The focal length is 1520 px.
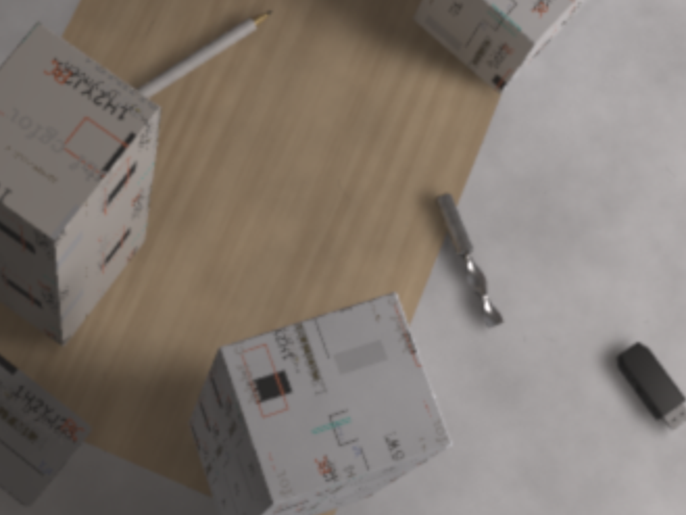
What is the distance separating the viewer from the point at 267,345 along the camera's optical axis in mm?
628

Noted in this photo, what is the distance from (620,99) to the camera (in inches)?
35.63

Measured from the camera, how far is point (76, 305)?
76.2cm

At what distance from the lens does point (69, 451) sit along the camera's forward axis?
0.799 m

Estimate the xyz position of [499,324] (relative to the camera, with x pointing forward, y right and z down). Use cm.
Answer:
(84.9, 8.6, 3.7)

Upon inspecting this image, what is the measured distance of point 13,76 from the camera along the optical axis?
63.0cm

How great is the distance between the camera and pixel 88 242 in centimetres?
68.3

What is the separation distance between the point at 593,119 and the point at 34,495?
1.262 ft

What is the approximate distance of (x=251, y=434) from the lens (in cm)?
61.7

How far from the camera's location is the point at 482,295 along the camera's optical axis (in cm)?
85.0

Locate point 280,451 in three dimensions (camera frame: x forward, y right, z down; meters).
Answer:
(0.617, -0.025, 0.078)

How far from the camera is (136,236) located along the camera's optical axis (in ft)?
2.621

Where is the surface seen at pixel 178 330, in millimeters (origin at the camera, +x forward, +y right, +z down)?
(826, -90, 40)
